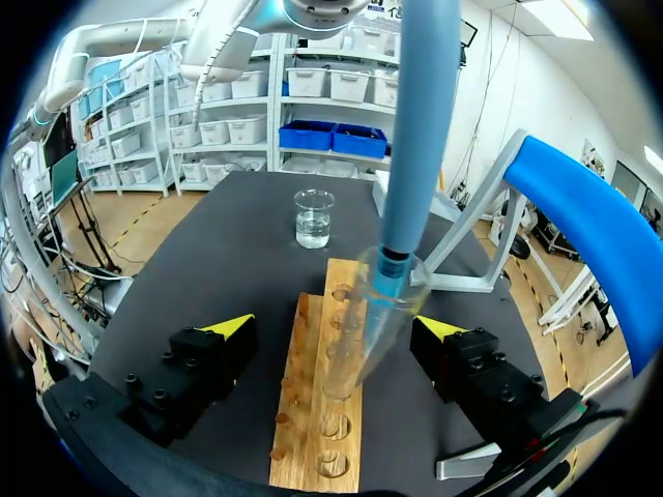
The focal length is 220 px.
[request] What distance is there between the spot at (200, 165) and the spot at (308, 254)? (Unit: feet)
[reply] 6.9 feet
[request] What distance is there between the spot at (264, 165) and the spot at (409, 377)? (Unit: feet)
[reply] 6.5 feet
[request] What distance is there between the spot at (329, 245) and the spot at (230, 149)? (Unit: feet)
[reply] 5.7 feet
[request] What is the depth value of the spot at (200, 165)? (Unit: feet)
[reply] 5.9 feet
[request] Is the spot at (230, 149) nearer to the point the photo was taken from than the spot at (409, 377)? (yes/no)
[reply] No
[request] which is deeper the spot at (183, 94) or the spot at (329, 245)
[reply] The spot at (183, 94)
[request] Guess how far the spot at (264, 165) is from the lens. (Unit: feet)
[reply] 6.1 feet
